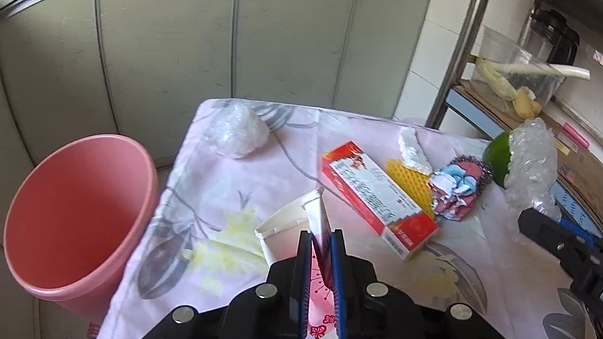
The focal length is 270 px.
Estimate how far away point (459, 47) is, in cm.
49.0
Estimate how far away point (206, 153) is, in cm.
28.4
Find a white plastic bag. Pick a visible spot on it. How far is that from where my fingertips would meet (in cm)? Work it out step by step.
Where the fingertips would meet: at (321, 242), depth ≈ 13.1 cm
White plastic bag: at (237, 132), depth ≈ 26.8 cm
Ahead = object depth - fingertip depth = 26.8 - 13.1 = 13.7 cm
Right of the fingertips ≈ -8.7 cm
Down from the fingertips ≈ -7.6 cm
Straight-line distance = sqrt(ahead^2 + right^2 + down^2) = sqrt(13.7^2 + (-8.7)^2 + (-7.6)^2) = 17.9 cm
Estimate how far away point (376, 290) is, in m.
0.078
